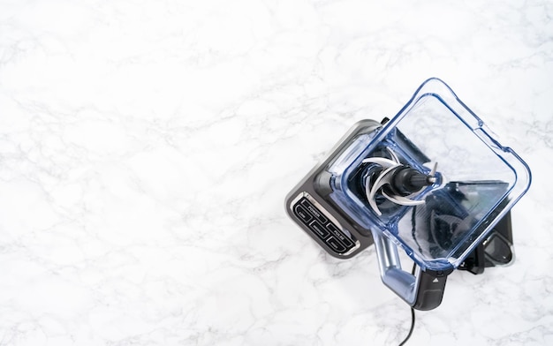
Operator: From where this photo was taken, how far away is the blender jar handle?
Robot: 1.09 m
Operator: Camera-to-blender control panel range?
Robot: 1.19 m
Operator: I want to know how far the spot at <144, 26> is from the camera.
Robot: 1.24 m
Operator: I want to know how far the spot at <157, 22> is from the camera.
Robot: 1.24 m
